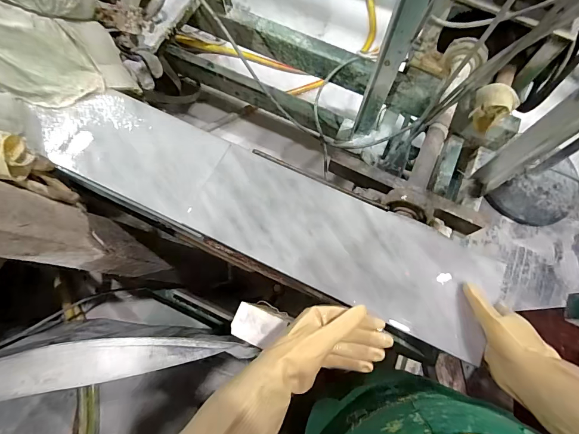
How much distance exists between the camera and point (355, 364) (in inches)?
16.03

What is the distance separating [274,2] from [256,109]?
641mm

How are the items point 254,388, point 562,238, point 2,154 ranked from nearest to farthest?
point 254,388, point 2,154, point 562,238

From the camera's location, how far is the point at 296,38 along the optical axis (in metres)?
0.960

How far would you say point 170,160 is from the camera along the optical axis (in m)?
0.542

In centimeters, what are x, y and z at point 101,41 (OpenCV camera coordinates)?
(-31.7, -29.7, 58.4)

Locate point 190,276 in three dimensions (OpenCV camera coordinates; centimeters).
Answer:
(-25.1, 15.1, 87.2)

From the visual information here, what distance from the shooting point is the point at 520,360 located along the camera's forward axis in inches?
14.23

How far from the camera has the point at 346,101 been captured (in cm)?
139.5

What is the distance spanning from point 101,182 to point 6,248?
161 millimetres

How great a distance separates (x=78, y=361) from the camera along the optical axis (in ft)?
1.773

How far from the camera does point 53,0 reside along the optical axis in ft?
1.645

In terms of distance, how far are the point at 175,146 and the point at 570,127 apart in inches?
28.49

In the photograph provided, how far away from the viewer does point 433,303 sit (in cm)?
45.8

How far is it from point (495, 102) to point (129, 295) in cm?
119.2

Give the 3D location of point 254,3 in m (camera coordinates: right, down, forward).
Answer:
(-0.163, -1.005, 1.596)

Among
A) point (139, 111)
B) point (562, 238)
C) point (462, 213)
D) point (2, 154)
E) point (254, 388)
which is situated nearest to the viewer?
point (254, 388)

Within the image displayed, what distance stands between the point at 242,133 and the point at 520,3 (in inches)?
39.00

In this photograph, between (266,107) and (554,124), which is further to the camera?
(266,107)

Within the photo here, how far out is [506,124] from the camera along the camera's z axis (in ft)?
2.944

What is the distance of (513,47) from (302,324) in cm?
54.1

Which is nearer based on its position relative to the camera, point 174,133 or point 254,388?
point 254,388
